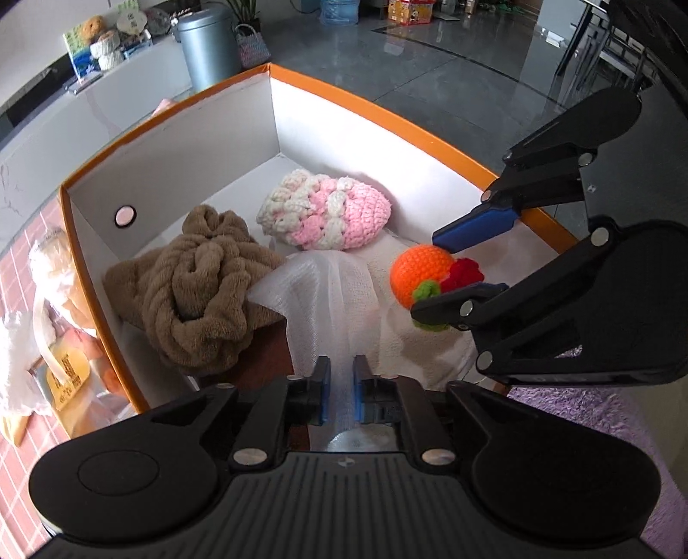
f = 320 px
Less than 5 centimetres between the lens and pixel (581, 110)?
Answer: no
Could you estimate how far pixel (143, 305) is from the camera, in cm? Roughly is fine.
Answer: 14 centimetres
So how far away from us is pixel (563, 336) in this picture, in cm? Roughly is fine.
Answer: 8 centimetres
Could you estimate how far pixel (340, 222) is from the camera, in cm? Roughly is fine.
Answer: 22 centimetres
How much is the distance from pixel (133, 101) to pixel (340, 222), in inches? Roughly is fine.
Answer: 57 inches
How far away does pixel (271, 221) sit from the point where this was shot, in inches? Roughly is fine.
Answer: 9 inches
